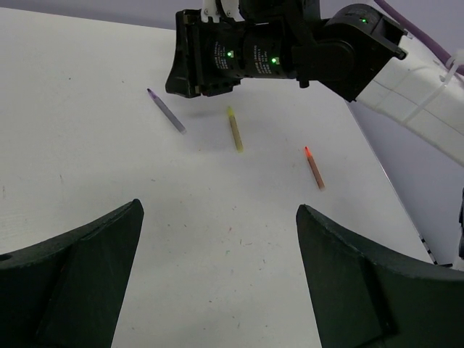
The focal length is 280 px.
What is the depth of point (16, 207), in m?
0.351
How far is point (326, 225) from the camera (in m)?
0.111
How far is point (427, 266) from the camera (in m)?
0.074
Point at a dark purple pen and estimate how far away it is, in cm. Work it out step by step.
Location: (156, 99)
Edges: (147, 88), (184, 133)
Size in pixels = sqrt((184 - 147)^2 + (133 - 88)^2) = 58 px
True size ≈ 10.6 cm
Distance = focal length * true size / size in pixels = 280 * 10.6 / 58 = 51.2 cm
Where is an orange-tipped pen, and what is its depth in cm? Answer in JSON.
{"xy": [309, 157], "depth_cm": 63.4}
